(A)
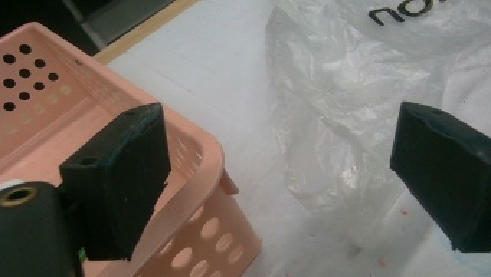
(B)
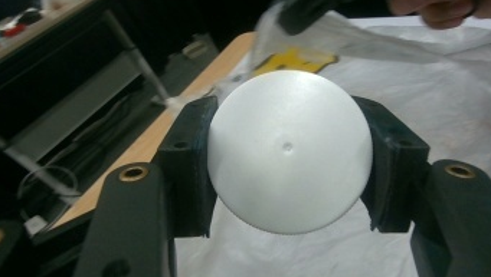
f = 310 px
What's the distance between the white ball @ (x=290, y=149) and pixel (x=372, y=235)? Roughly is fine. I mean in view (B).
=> 8 inches
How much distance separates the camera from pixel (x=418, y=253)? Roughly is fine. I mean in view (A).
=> 6 inches
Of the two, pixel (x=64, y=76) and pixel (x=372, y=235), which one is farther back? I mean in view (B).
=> Pixel (x=64, y=76)
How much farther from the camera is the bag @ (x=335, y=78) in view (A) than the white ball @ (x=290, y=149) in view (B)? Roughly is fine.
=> 6 inches
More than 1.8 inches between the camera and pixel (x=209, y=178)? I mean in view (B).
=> Yes
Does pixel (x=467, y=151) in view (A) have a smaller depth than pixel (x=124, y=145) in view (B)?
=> Yes
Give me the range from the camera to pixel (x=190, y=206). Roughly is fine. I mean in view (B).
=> 3 inches
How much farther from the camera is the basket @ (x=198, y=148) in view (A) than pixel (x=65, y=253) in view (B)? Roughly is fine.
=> 2 inches
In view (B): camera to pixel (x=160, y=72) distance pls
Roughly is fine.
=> 89 inches
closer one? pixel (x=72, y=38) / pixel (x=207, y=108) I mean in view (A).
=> Pixel (x=207, y=108)
